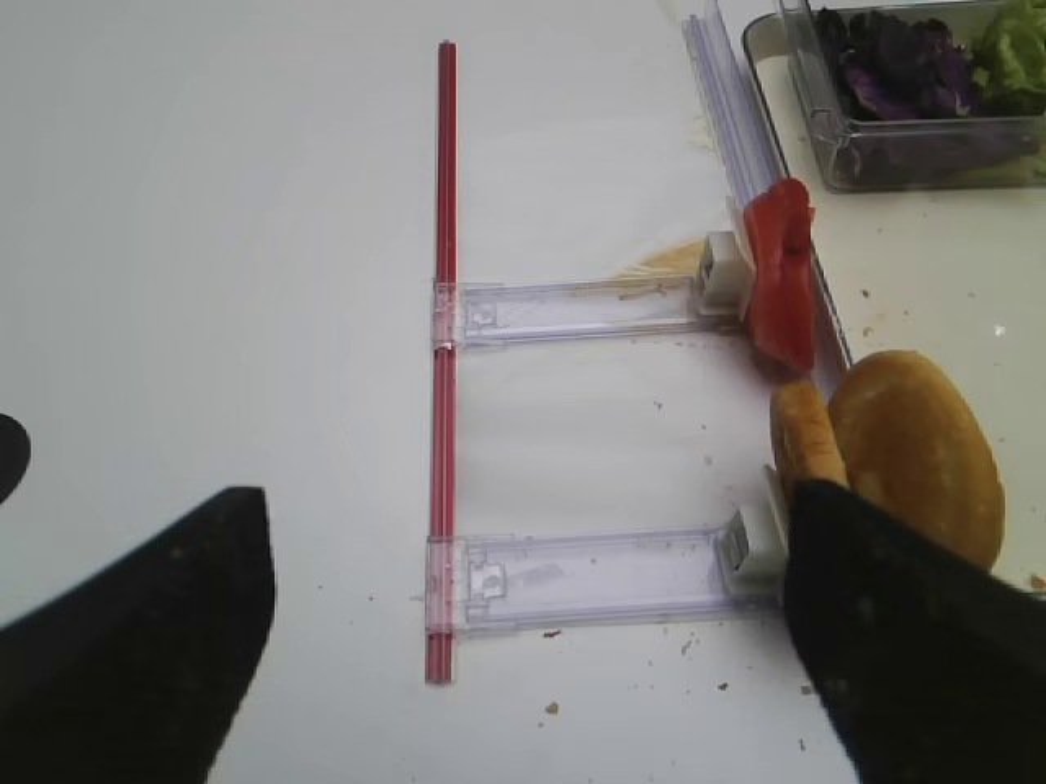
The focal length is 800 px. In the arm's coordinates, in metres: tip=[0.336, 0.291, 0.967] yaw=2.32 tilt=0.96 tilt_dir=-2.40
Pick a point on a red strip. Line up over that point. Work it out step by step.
Red strip: pixel (445, 368)
Going straight down, the gripper lands at: (521, 750)
Offset right in the image ≈ -0.036 m
Offset up in the image ≈ 0.169 m
Image right, in the arm's axes = (cos(yaw), sin(yaw)) = (cos(2.32), sin(2.32)) = (-0.681, 0.732)
Image up, in the arm's axes = (-sin(yaw), cos(yaw)) = (-0.732, -0.681)
Move = offset right × image right + offset up × image up = -0.036 × (-0.681, 0.732) + 0.169 × (-0.732, -0.681) = (-0.099, -0.141) m
Goal = tip + move = (0.336, 0.291) + (-0.099, -0.141) = (0.237, 0.150) m
Length of the move = √((-0.099)² + (-0.141)²) = 0.172 m
Lined up before the move (within 0.02 m)? 0.172 ≥ 0.02, so no
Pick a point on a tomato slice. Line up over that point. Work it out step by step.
Tomato slice: pixel (778, 219)
Going straight down, the gripper lands at: (521, 750)
Offset right in the image ≈ 0.114 m
Offset up in the image ≈ 0.201 m
Image right, in the arm's axes = (cos(yaw), sin(yaw)) = (cos(2.32), sin(2.32)) = (-0.681, 0.732)
Image up, in the arm's axes = (-sin(yaw), cos(yaw)) = (-0.732, -0.681)
Move = offset right × image right + offset up × image up = 0.114 × (-0.681, 0.732) + 0.201 × (-0.732, -0.681) = (-0.225, -0.053) m
Goal = tip + move = (0.336, 0.291) + (-0.225, -0.053) = (0.111, 0.238) m
Length of the move = √((-0.225)² + (-0.053)²) = 0.231 m
Lined up before the move (within 0.02 m)? 0.231 ≥ 0.02, so no
